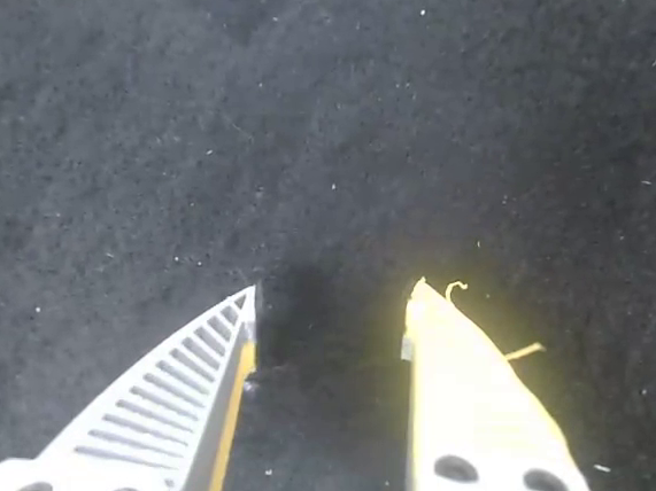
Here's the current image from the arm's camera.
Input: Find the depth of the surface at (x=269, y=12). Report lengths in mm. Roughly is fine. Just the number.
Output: 126
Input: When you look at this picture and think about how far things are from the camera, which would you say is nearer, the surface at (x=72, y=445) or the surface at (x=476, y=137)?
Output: surface at (x=72, y=445)
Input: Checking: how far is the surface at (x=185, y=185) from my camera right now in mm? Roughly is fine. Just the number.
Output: 129
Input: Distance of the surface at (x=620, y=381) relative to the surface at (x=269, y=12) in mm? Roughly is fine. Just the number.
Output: 131
